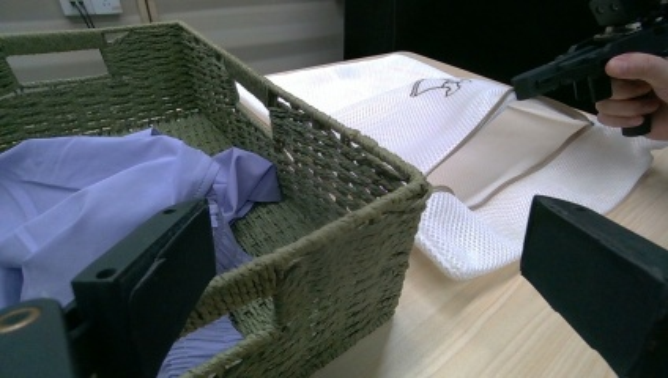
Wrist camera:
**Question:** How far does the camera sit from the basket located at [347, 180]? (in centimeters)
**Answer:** 21.6 centimeters, roughly.

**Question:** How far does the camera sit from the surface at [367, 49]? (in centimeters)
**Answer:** 155.5 centimeters, roughly.

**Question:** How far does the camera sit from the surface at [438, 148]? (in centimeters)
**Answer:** 40.4 centimeters, roughly.

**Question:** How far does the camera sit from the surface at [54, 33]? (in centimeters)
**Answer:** 33.5 centimeters, roughly.

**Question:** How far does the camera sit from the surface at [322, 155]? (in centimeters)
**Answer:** 23.0 centimeters, roughly.

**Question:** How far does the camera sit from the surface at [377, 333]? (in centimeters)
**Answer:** 22.8 centimeters, roughly.

